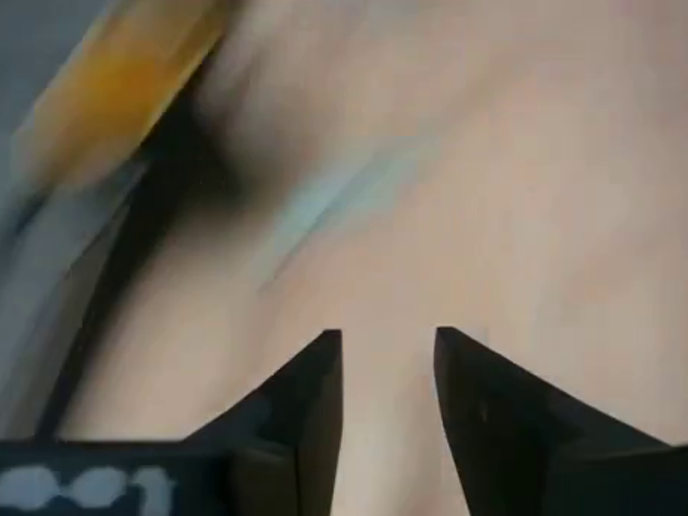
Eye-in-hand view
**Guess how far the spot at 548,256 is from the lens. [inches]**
9.8

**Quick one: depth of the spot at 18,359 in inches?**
12.8

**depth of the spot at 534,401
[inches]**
2.7

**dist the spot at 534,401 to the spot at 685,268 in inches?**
8.3

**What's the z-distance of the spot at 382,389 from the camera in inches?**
9.7

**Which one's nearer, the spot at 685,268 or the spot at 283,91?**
spot at 685,268

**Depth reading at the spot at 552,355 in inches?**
9.0

